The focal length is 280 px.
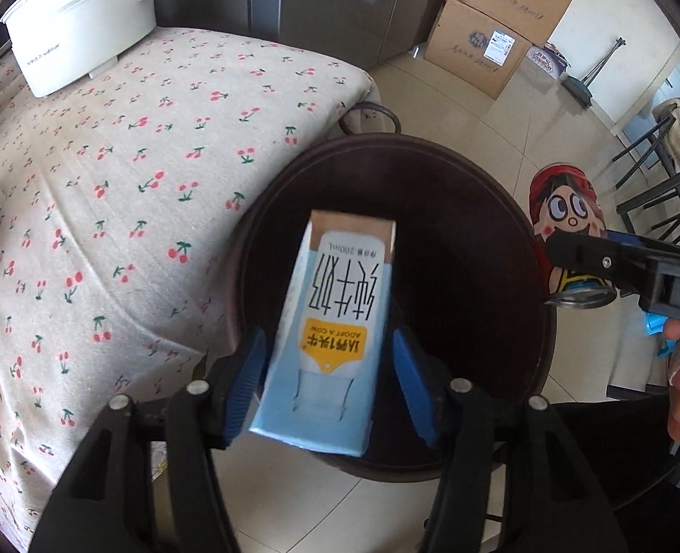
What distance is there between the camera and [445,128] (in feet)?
2.10

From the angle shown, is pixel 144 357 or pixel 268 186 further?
pixel 268 186

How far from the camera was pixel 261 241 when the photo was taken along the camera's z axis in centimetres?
17.1

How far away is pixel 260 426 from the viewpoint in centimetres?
8.9

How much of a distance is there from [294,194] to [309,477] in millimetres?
417

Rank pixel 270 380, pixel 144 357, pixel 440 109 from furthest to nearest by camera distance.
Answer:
pixel 440 109
pixel 144 357
pixel 270 380

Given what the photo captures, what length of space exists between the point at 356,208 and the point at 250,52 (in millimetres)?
192

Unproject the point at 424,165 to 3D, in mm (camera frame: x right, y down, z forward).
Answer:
(75, -97, 226)

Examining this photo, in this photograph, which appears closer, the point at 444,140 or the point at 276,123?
the point at 276,123

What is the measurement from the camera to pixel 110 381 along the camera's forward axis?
100 mm

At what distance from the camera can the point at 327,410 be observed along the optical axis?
9.5cm

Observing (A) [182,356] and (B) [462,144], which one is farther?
(B) [462,144]

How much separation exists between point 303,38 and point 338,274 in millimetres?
463

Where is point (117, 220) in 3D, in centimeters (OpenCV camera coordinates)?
(-12.3, -2.9, 11.7)

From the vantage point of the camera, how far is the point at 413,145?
21.1 cm

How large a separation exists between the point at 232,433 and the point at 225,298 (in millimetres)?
93

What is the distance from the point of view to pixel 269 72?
18.1 cm

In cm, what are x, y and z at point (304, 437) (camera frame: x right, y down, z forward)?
(-1.2, 5.9, 9.0)

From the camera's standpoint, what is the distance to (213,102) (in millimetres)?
160

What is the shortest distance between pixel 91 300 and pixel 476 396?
0.552ft

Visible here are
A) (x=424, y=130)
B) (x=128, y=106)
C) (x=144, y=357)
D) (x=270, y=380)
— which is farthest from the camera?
(x=424, y=130)

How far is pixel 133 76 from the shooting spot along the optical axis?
0.559 ft

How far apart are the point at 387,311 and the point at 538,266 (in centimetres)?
17.6
